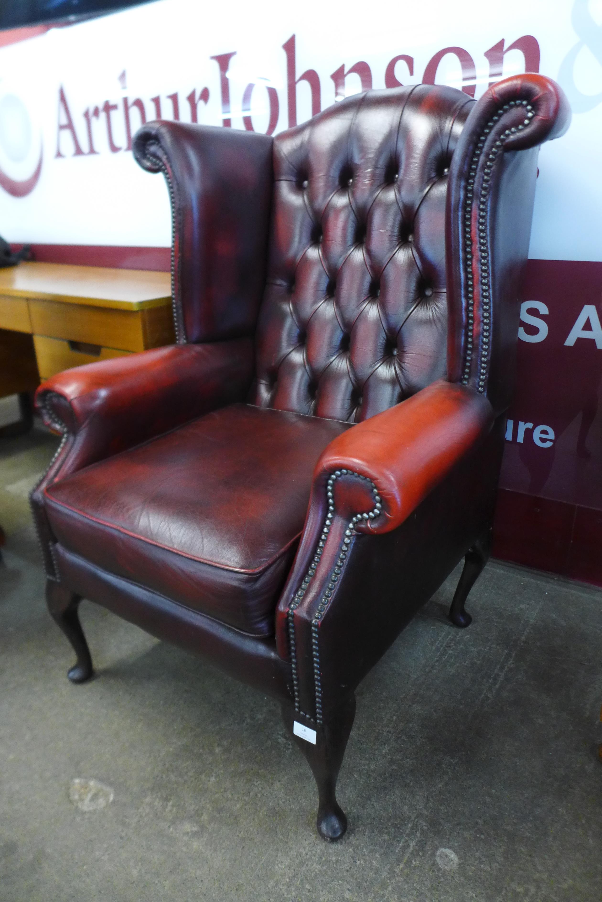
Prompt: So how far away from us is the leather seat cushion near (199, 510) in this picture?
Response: ~116.8 cm

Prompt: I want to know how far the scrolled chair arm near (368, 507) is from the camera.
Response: ~97.4 cm

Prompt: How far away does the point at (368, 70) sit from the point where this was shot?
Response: ~165.9 cm

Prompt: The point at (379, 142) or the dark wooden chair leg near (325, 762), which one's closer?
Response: the dark wooden chair leg near (325, 762)

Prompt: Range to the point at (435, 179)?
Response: ~140.3 cm

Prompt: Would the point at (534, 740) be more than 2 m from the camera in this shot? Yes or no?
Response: no

